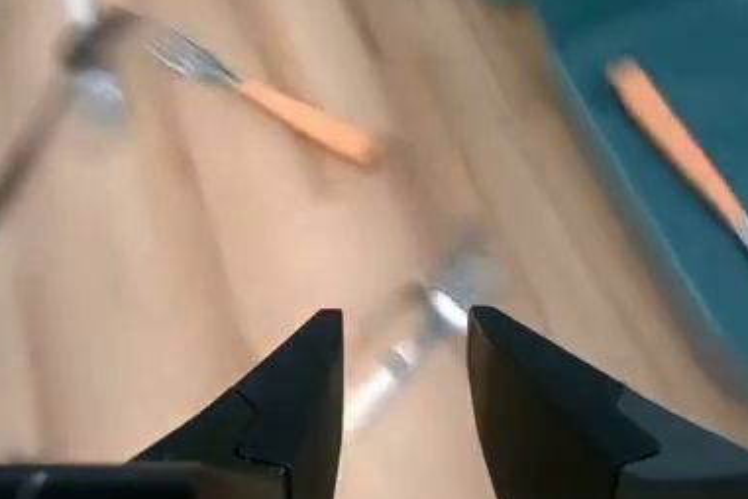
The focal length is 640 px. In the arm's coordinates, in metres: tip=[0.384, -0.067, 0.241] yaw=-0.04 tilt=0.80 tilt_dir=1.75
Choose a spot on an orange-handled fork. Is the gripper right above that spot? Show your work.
Orange-handled fork: at (711, 201)
Where the gripper would land: (472, 444)
Gap right in the image ≈ 0.136 m
Gap up in the image ≈ 0.122 m
Image right, in the arm's axes = (cos(yaw), sin(yaw)) = (cos(-0.04), sin(-0.04)) = (0.999, -0.040)
Image up, in the arm's axes = (-sin(yaw), cos(yaw)) = (0.040, 0.999)
Move = gap right × image right + gap up × image up = 0.136 × (0.999, -0.040) + 0.122 × (0.040, 0.999) = (0.141, 0.116) m
New position = tip + move = (0.384, -0.067) + (0.141, 0.116) = (0.525, 0.049) m
Distance to move = √(0.141² + 0.116²) = 0.183 m
Lined up (within 0.02 m)? 0.183 ≥ 0.02, so no
